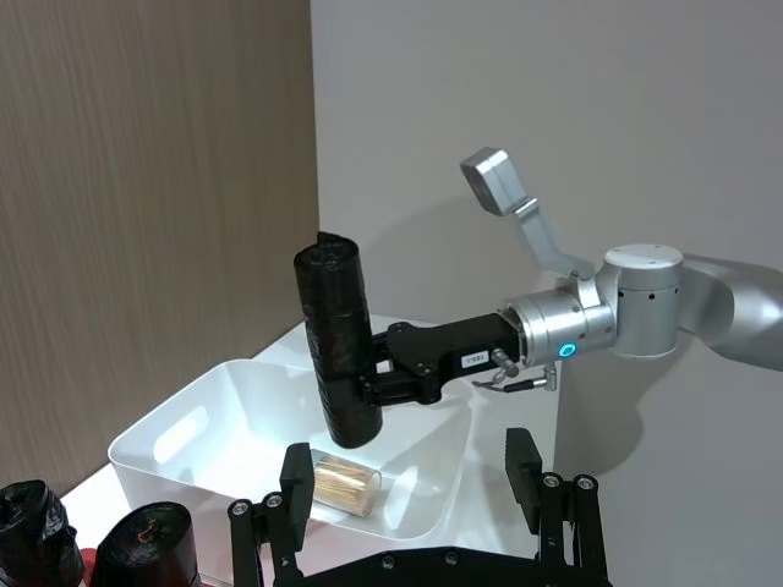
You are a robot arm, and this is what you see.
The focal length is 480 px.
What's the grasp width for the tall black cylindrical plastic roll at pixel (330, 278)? Best guess: 42 mm.
